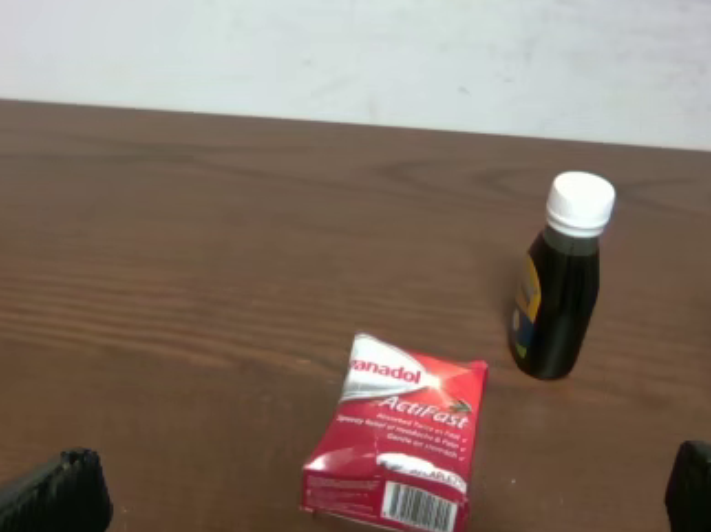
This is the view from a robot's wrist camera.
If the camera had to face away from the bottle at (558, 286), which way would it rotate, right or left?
left
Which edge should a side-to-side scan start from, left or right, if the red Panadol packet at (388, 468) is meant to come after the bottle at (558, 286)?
right
